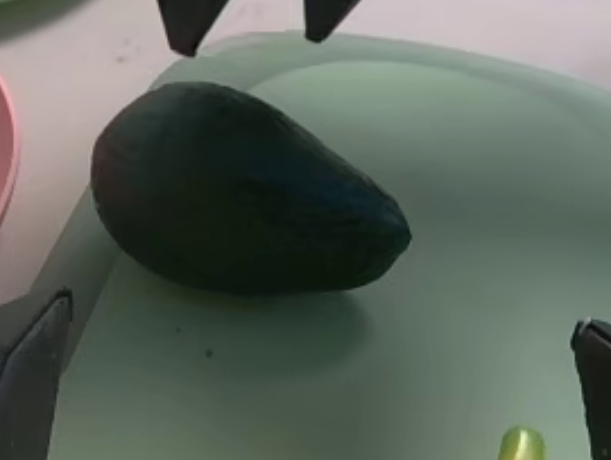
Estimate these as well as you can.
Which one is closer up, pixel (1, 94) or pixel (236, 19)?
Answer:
Pixel (1, 94) is the nearer one.
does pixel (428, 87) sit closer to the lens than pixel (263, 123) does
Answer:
No.
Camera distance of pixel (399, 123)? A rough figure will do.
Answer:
I'd estimate 36 cm.
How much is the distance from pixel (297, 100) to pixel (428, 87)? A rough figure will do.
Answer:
Around 6 cm, point to point.
